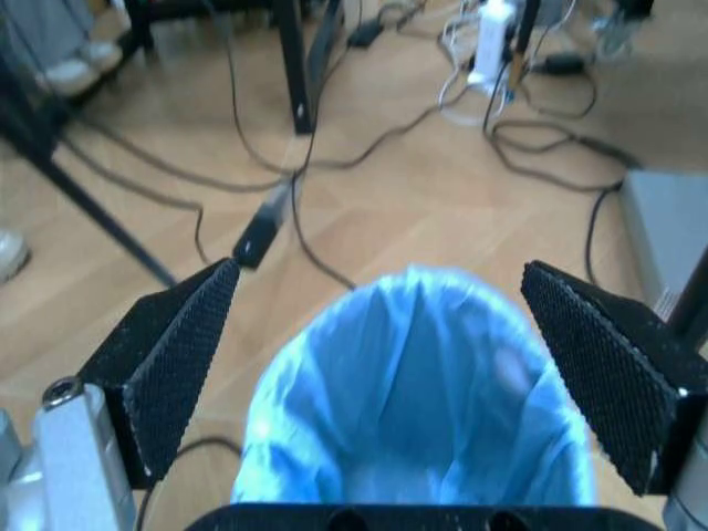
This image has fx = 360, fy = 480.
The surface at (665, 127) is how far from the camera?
Around 837 millimeters
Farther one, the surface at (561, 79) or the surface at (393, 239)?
The surface at (561, 79)
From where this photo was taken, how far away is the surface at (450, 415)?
Around 383 millimeters
